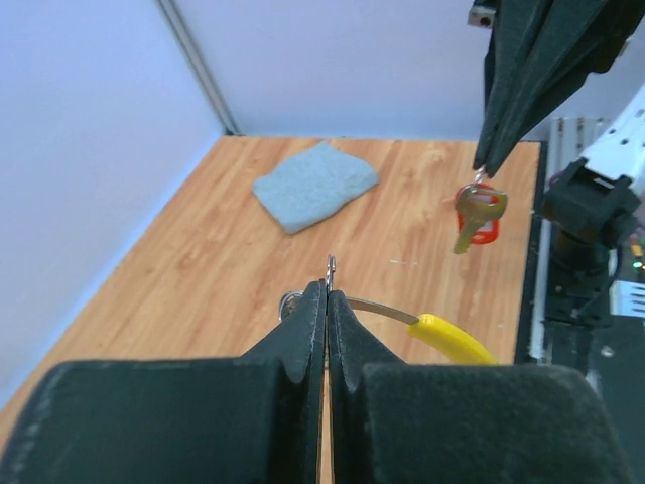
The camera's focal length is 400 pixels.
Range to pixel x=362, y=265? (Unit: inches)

The depth is 24.0 inches.

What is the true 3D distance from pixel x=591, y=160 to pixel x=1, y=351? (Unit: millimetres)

About 861 millimetres apart.

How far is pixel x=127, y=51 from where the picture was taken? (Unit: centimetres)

It's roughly 73.7 centimetres from the lens.

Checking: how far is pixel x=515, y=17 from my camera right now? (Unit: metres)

Close to 0.162 metres.

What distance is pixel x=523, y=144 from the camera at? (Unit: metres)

Around 0.684 metres.

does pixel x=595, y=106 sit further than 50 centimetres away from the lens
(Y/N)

Y

